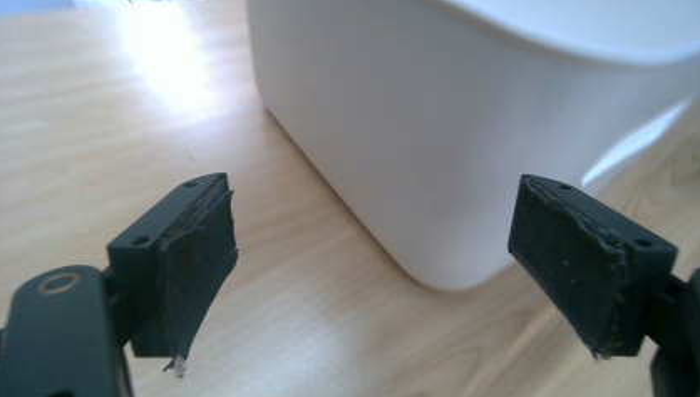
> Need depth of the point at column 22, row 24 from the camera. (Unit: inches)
about 14 inches
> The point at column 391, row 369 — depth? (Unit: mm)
about 175 millimetres
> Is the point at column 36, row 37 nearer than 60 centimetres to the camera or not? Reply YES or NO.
YES
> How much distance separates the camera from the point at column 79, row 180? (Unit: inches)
about 9 inches
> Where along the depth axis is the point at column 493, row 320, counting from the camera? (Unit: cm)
about 20 centimetres
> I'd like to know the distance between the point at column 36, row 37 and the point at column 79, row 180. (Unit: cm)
about 22 centimetres
